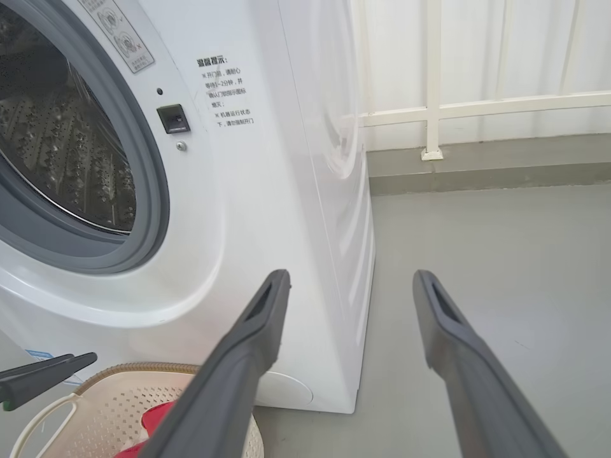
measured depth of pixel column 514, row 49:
0.966 m
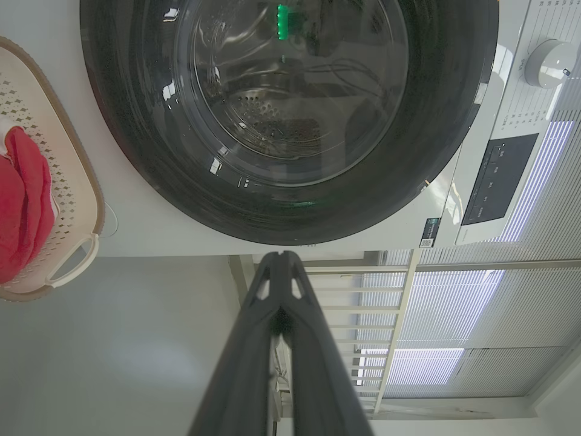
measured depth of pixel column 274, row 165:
0.488 m
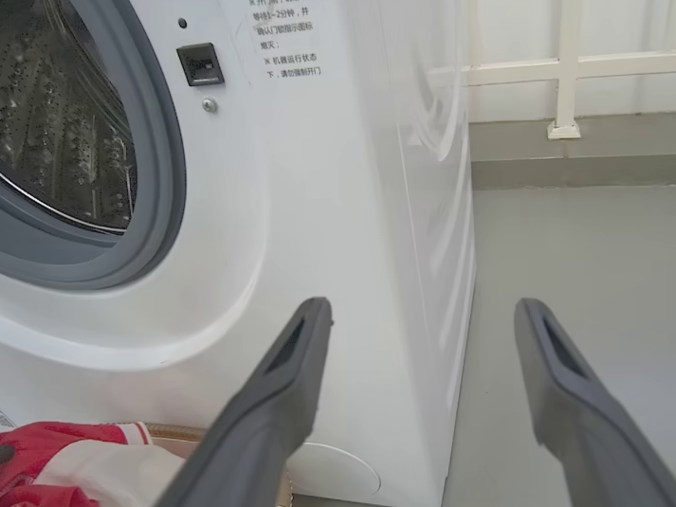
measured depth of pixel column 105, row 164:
0.738 m
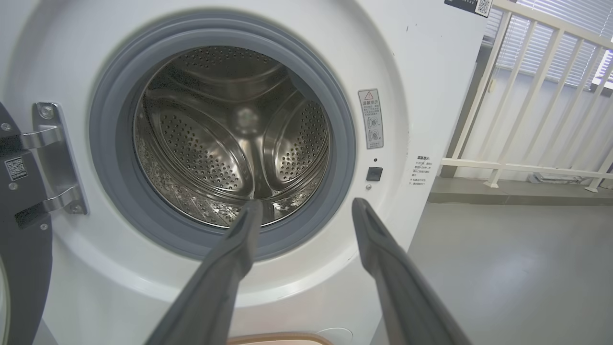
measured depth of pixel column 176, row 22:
0.235 m
